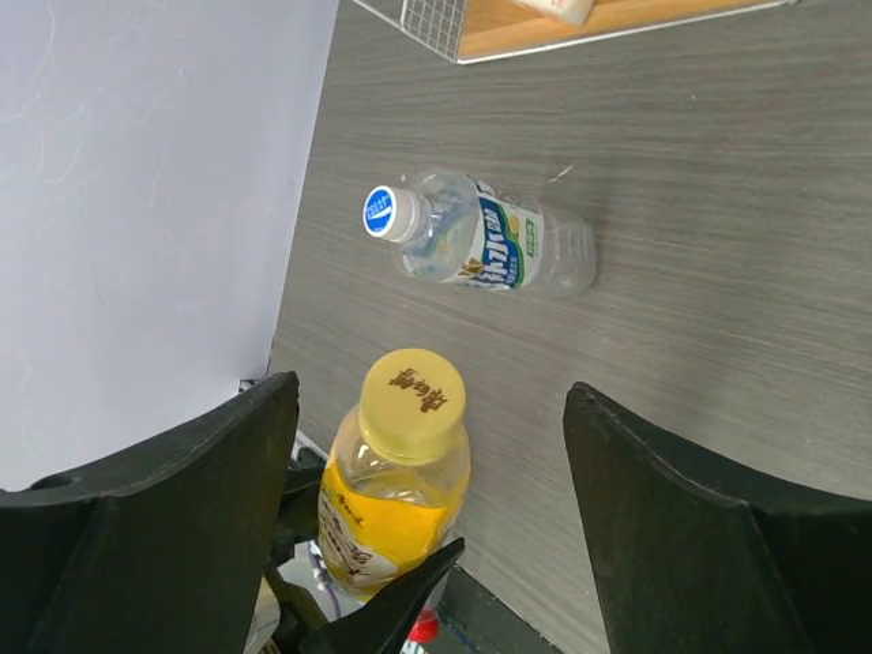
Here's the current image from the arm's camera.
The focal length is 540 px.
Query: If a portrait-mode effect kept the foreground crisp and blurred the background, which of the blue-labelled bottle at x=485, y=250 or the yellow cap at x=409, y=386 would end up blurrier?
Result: The blue-labelled bottle.
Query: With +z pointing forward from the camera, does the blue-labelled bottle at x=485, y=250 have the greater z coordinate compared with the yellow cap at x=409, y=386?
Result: Yes.
